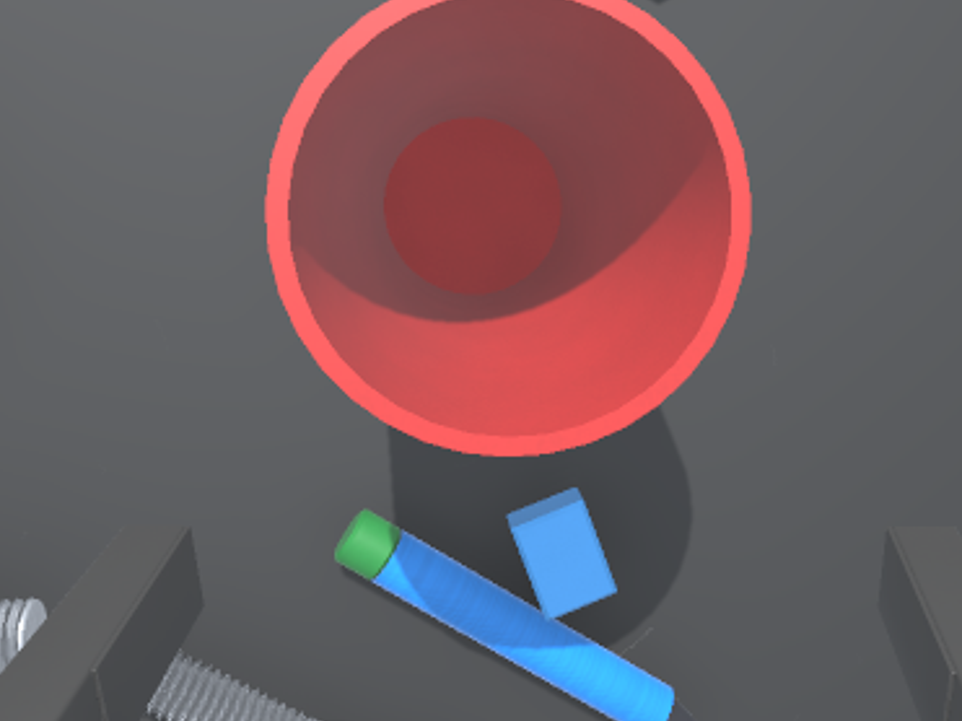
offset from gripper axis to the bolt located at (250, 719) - 74mm left; 95mm down
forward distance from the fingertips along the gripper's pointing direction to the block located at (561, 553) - 97mm
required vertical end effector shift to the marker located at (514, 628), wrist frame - 83mm down
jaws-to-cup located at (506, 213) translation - 15mm left; 13mm up; 126mm forward
